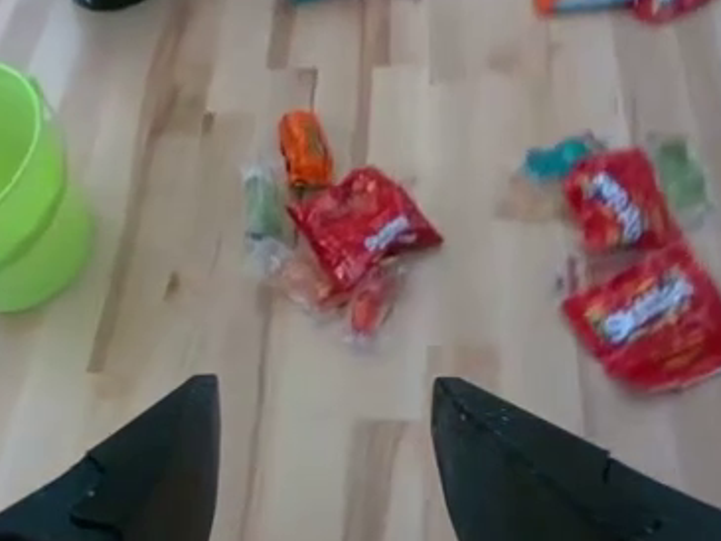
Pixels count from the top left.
Moving rightward in the image from the red candy packet at (656, 324), is the gripper heading toward or away from the small orange packet at (311, 166)?
Answer: away from
If this camera image were flipped horizontally twice, which side of the small orange packet at (311, 166) would the red candy packet at (656, 324) be on: left or right?
Answer: right
If a waterline drawn on the image rose steadily from its bottom edge, which of the small orange packet at (311, 166) or the red candy packet at (656, 324) would it reach first?
Answer: the red candy packet
